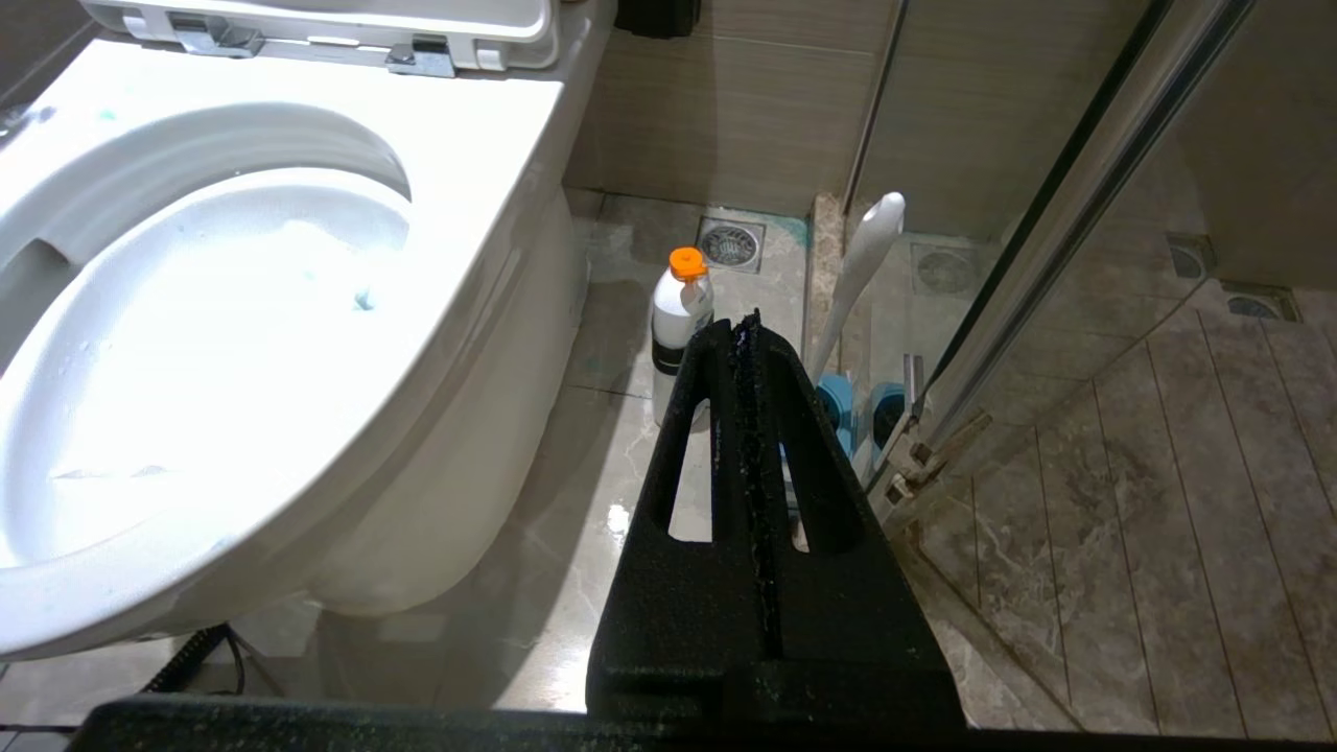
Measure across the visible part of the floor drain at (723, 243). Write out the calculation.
Actual span ≈ 9.0 cm
Edges: (698, 240), (759, 248)
Span in the image = √((759 − 698)² + (248 − 240)²) = 62 px
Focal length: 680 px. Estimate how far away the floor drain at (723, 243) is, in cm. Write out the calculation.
Depth = focal length × actual span / span in the image = 680 × 9.0 / 62 = 98.7 cm
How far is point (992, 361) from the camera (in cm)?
35.0
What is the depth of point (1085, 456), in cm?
80.0
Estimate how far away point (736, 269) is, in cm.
96.6
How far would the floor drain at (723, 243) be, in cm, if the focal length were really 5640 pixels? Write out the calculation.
Depth = focal length × actual span / span in the image = 5640 × 9.0 / 62 = 818.7 cm
